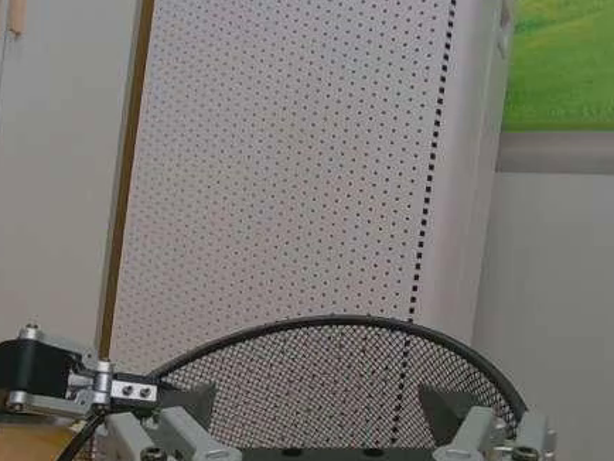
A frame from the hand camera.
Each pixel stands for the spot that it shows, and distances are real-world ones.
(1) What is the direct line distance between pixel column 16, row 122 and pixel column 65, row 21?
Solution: 23.2 centimeters.
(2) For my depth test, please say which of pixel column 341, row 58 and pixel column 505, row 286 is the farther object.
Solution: Pixel column 505, row 286.
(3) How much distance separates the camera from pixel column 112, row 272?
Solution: 98.8 centimeters.
